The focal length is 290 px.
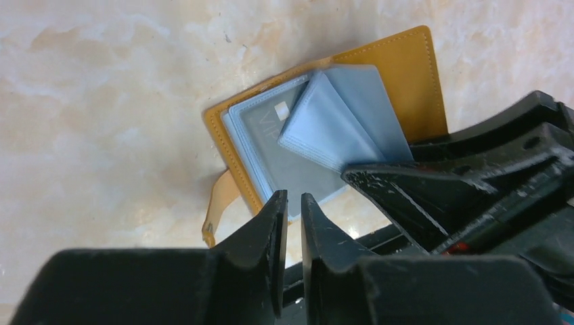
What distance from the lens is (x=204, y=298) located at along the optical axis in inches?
1.33

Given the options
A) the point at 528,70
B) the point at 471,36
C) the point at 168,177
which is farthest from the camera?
the point at 528,70

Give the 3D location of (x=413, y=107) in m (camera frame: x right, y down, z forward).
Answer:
(0.082, -0.037, 0.196)

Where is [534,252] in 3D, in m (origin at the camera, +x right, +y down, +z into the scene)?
(0.129, 0.048, 0.154)

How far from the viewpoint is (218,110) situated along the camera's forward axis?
185 mm

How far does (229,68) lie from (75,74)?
0.266 ft

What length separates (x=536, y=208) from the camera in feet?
0.46

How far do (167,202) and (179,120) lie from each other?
2.07 inches

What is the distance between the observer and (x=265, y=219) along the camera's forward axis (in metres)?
0.10

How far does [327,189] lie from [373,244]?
10.9 cm

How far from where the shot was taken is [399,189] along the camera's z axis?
187 mm

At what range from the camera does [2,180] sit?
14.2cm

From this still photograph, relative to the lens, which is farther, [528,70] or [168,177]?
[528,70]

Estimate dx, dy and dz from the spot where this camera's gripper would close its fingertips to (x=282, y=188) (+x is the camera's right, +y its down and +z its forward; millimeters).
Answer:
(-7, 0, 64)

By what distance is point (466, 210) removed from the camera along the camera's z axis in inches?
6.54

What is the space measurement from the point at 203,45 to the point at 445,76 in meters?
0.23

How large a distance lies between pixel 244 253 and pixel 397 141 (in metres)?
0.14

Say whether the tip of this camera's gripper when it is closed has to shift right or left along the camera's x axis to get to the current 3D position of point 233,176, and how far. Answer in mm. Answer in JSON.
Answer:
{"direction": "left", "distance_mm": 40}

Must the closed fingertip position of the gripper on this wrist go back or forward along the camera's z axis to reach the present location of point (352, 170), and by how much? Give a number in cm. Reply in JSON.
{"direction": "forward", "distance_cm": 5.2}

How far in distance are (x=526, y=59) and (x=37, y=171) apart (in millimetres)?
486

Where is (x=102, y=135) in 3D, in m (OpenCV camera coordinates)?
(-0.103, -0.015, 0.158)

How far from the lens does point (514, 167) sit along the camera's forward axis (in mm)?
136

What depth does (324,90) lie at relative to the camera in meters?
0.19

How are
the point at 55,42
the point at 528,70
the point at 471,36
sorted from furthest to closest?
the point at 528,70, the point at 471,36, the point at 55,42

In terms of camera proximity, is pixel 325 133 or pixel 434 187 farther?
pixel 325 133

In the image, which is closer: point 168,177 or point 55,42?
point 55,42

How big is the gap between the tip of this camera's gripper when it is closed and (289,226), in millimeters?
91
